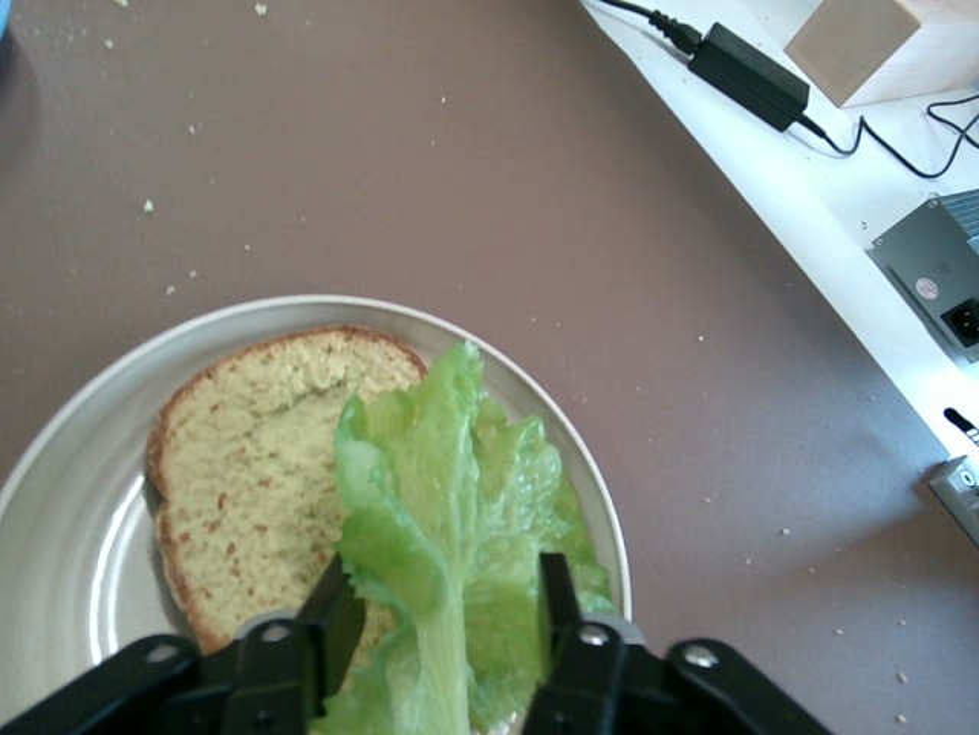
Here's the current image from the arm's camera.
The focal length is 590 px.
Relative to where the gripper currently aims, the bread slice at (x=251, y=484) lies 0.067 m to the left and 0.020 m up.
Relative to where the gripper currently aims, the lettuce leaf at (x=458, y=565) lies 0.002 m to the right and 0.014 m up.
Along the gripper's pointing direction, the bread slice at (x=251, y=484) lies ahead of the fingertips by 0.029 m.
